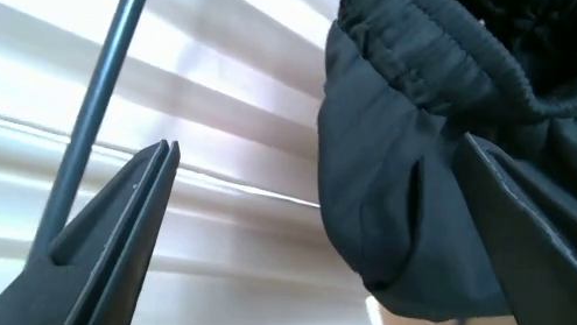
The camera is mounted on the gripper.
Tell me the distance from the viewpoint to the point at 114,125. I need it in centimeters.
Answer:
81.0 cm
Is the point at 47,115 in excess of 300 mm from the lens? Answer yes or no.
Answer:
yes
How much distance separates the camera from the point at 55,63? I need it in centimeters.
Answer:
69.9 cm
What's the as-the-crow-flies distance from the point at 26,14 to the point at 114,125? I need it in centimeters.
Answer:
25.0 cm
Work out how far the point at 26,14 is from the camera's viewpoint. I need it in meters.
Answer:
0.657 m
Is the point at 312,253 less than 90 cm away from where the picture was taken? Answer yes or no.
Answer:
no
